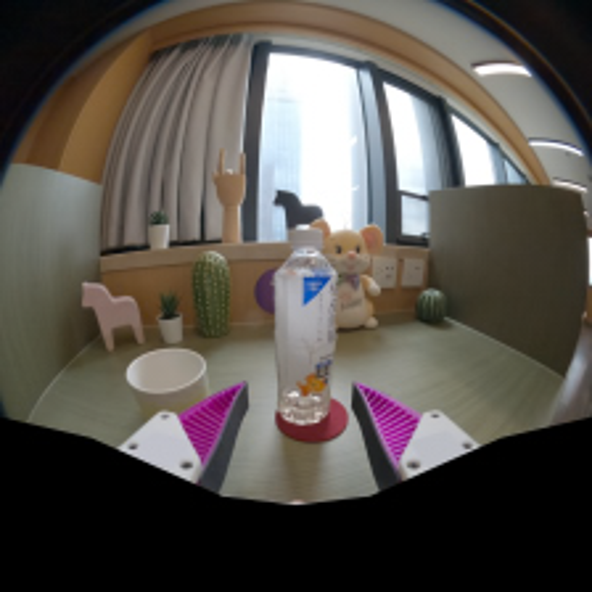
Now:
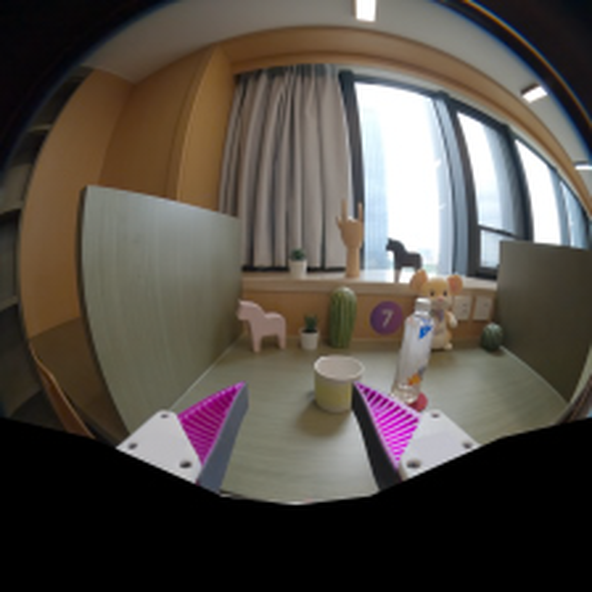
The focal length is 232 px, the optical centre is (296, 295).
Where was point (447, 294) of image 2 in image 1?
[362, 251]
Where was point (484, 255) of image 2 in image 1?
[407, 221]
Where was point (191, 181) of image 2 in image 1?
[74, 158]
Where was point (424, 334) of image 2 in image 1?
[312, 295]
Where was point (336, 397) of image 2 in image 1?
hidden
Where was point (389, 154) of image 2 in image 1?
[294, 117]
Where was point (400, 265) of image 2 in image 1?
[294, 223]
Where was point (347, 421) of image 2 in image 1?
hidden
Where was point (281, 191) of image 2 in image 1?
[159, 156]
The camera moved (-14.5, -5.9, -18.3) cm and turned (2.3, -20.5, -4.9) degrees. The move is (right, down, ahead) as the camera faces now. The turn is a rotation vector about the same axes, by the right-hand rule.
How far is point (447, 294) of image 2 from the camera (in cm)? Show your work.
Match in image 1: (362, 251)
Lens distortion: too large to triangulate
Estimated depth ≈ 61.3 cm
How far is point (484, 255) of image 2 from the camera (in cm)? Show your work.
Match in image 1: (407, 221)
Lens distortion: too large to triangulate
Estimated depth ≈ 114.4 cm
